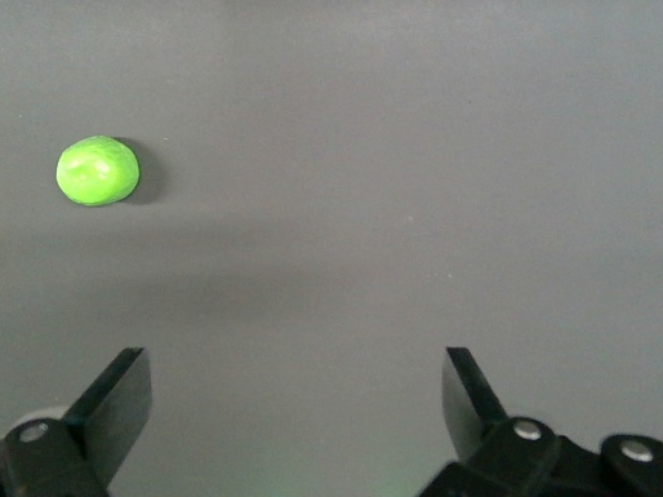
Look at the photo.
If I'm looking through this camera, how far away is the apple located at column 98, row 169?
Around 50.7 cm
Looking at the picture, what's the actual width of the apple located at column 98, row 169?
Around 8.2 cm
